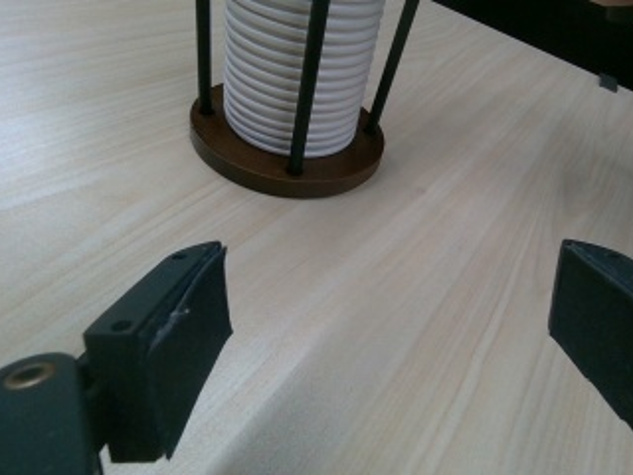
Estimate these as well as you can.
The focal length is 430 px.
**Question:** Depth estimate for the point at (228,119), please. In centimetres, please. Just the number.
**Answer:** 22.7

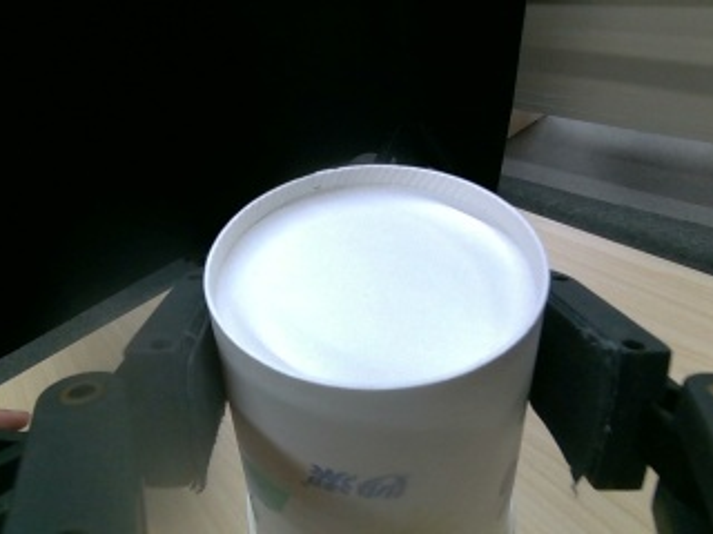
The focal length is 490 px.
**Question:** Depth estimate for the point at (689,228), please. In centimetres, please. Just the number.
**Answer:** 153.3

